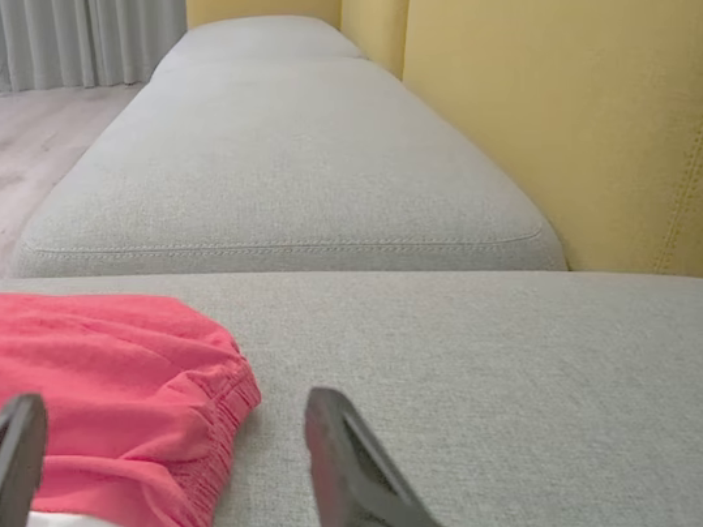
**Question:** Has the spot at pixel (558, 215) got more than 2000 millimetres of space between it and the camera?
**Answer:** nope

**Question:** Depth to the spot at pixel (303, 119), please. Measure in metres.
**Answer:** I'd say 0.925 metres.

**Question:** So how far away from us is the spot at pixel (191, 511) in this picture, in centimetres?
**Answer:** Approximately 19.2 centimetres.

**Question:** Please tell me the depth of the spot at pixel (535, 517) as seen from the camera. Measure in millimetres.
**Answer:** Estimated at 255 millimetres.

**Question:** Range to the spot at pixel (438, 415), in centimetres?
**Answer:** The depth is 30.5 centimetres.

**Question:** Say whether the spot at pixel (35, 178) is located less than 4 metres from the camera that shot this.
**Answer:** yep

